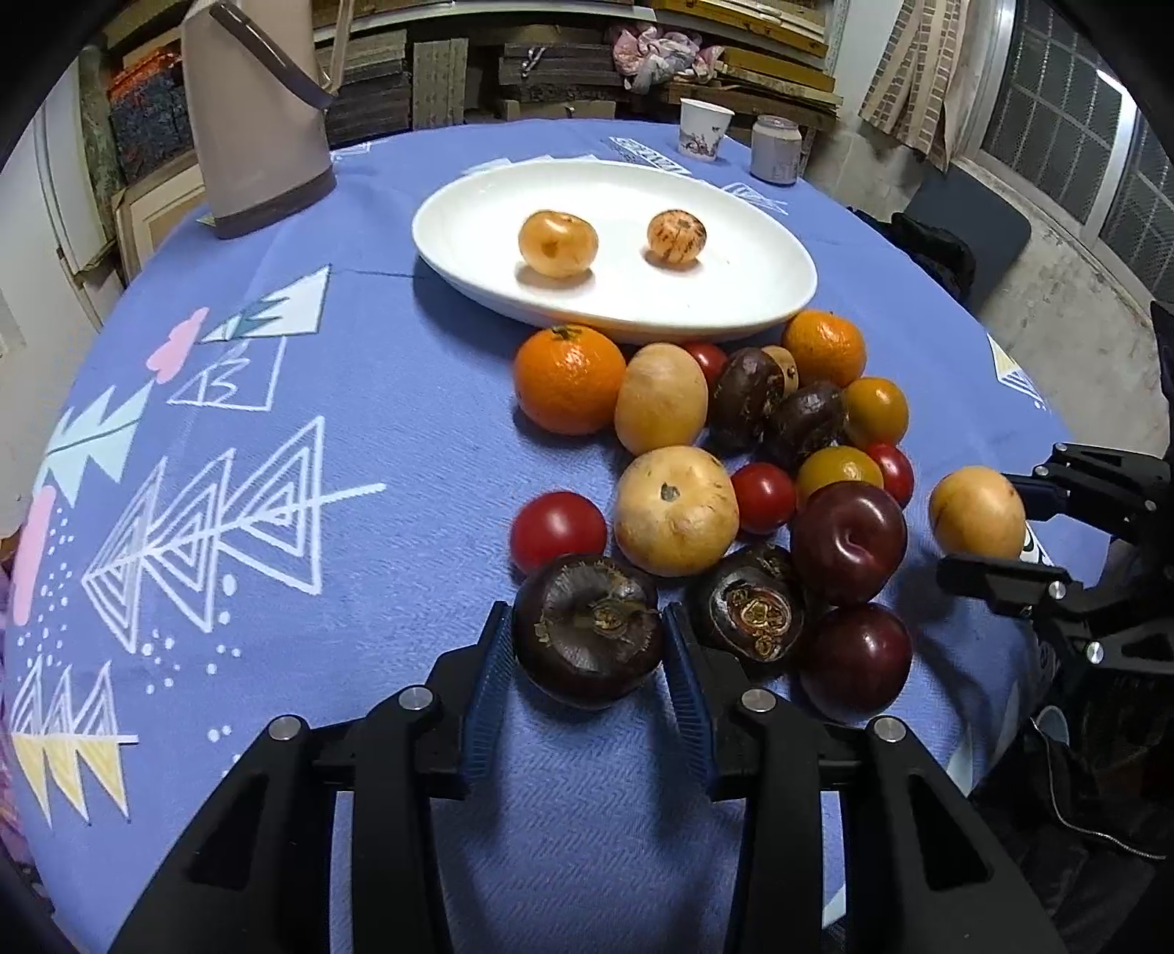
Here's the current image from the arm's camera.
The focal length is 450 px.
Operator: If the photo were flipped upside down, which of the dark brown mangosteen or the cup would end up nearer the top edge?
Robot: the dark brown mangosteen
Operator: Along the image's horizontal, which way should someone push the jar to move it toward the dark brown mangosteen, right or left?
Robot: left
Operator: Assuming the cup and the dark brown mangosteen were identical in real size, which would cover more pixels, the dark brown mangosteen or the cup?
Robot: the dark brown mangosteen
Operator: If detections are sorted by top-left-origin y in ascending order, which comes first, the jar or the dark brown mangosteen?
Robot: the jar
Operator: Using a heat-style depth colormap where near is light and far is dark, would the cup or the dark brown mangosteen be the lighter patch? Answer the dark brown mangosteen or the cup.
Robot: the dark brown mangosteen
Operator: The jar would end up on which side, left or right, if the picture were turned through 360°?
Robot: right
